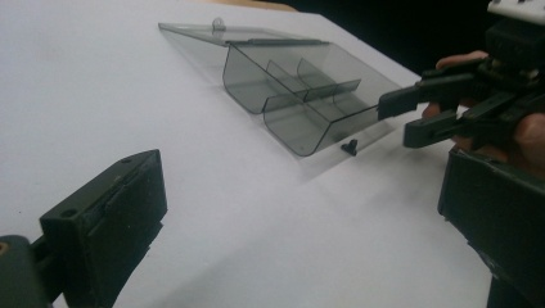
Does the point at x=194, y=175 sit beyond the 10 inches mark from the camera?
no
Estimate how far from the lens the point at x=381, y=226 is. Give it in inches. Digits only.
8.3
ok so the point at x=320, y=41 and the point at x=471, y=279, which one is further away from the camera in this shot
point at x=320, y=41
